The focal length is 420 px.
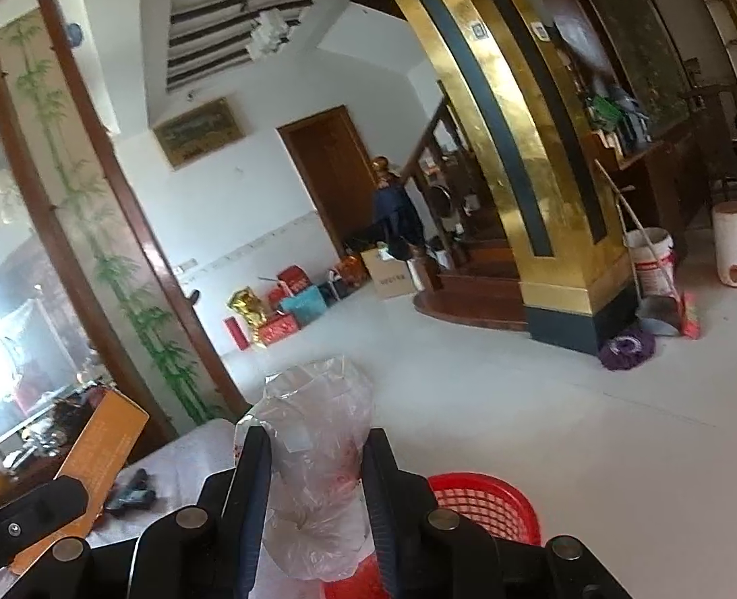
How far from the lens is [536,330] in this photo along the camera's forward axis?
208.0 cm

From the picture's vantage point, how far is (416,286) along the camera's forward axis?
11.797 ft

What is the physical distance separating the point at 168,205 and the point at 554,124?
3.98m

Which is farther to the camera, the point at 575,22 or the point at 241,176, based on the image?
the point at 241,176

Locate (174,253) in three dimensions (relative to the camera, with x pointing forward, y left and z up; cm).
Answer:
(418.4, 211.3, 53.0)

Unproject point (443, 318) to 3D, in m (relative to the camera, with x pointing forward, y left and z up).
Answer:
(2.925, -0.535, -0.132)

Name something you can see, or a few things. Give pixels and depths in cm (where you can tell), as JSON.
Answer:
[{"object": "carton", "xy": [97, 459], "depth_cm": 15.4}, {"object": "crumpled clear plastic bag", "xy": [316, 438]}, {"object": "red mesh basket", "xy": [481, 512]}]

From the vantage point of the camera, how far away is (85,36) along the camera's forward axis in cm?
178.9

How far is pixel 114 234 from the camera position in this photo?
1.07 m

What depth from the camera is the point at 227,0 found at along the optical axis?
265.1 cm

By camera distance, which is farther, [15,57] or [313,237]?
[313,237]

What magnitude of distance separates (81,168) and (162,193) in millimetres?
3489

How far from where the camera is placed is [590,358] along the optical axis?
176.9 cm

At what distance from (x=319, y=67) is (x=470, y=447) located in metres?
4.92

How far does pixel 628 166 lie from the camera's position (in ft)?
5.43

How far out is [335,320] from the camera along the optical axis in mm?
3951

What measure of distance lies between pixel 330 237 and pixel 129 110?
2743mm

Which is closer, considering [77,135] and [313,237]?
[77,135]
